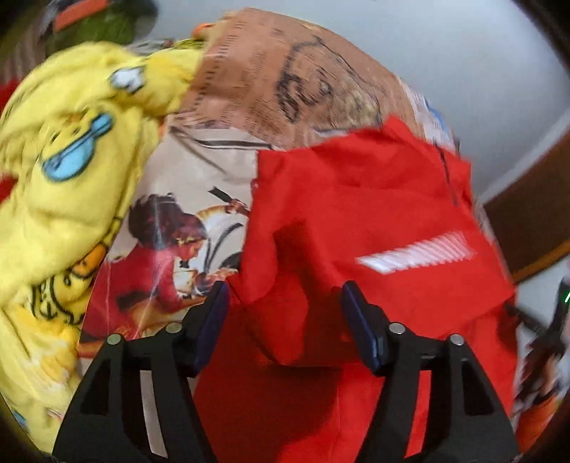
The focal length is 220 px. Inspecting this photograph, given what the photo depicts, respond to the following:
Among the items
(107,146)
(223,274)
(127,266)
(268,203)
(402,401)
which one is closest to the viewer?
(402,401)

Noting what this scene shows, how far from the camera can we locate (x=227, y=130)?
0.816 feet

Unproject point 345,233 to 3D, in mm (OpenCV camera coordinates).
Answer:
(63, 1, 223)

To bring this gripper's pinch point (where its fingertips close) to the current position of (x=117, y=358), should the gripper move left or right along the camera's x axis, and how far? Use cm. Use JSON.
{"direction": "left", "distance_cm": 5.9}

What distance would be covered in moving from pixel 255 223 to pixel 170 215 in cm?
8.5

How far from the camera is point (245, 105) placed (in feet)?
0.80

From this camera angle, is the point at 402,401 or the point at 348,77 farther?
the point at 348,77

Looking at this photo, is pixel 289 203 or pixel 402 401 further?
pixel 289 203

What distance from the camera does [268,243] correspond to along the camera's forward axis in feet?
0.64

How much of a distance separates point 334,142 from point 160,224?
0.798 feet

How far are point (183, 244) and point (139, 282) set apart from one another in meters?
0.06

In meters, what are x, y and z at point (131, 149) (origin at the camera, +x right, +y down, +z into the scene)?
(-0.133, -0.072, 0.147)

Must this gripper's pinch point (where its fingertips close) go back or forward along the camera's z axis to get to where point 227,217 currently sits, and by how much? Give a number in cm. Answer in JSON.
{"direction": "forward", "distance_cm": 8.8}

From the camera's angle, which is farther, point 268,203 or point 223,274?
point 268,203

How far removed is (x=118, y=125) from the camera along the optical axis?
5.10 inches

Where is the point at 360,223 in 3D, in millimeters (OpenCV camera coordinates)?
(83, -10, 229)

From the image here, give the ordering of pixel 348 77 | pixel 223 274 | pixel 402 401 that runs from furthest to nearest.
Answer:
pixel 348 77 → pixel 223 274 → pixel 402 401

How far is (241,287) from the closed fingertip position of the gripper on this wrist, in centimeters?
5.5

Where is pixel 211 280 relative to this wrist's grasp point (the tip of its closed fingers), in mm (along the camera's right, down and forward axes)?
(-64, 9, 53)

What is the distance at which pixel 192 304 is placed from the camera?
16.5cm

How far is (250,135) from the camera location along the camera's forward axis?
266 millimetres

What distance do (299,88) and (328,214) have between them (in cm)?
18.5

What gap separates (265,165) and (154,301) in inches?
7.75

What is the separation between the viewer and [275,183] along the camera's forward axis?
241mm

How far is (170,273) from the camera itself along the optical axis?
176 millimetres

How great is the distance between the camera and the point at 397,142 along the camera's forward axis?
0.27m

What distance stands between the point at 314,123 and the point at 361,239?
0.19 meters
